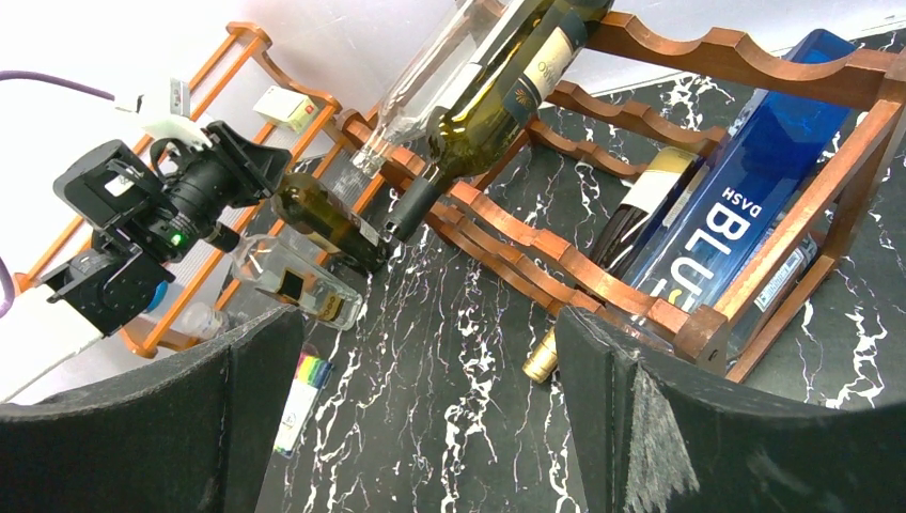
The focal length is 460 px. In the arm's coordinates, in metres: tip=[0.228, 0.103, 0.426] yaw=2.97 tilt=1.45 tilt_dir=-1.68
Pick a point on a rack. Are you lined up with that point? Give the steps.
Rack: pixel (860, 82)
Going straight down, the gripper lands at: (634, 470)
Error right in the picture ≈ 0.214 m
Error up in the picture ≈ 0.181 m
Picture right, in the arm's axes = (cos(yaw), sin(yaw)) = (cos(2.97), sin(2.97)) = (-0.985, 0.171)
Picture up, in the arm's axes = (-sin(yaw), cos(yaw)) = (-0.171, -0.985)
Move = error right × picture right + error up × picture up = 0.214 × (-0.985, 0.171) + 0.181 × (-0.171, -0.985) = (-0.242, -0.142) m
Goal = tip + move = (0.228, 0.103) + (-0.242, -0.142) = (-0.014, -0.039) m
Distance to move = √((-0.242)² + (-0.142)²) = 0.281 m
Lined up (within 0.02 m)? 0.281 ≥ 0.02, so no
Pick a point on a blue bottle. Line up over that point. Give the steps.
Blue bottle: pixel (690, 262)
Going straight down, the gripper lands at: (634, 470)
Error right in the picture ≈ 0.094 m
Error up in the picture ≈ 0.120 m
Picture right, in the arm's axes = (cos(yaw), sin(yaw)) = (cos(2.97), sin(2.97)) = (-0.985, 0.171)
Picture up, in the arm's axes = (-sin(yaw), cos(yaw)) = (-0.171, -0.985)
Move = error right × picture right + error up × picture up = 0.094 × (-0.985, 0.171) + 0.120 × (-0.171, -0.985) = (-0.113, -0.102) m
Goal = tip + move = (0.228, 0.103) + (-0.113, -0.102) = (0.115, 0.001) m
Distance to move = √((-0.113)² + (-0.102)²) = 0.152 m
Lined up before moving (within 0.02 m)? 0.152 ≥ 0.02, so no
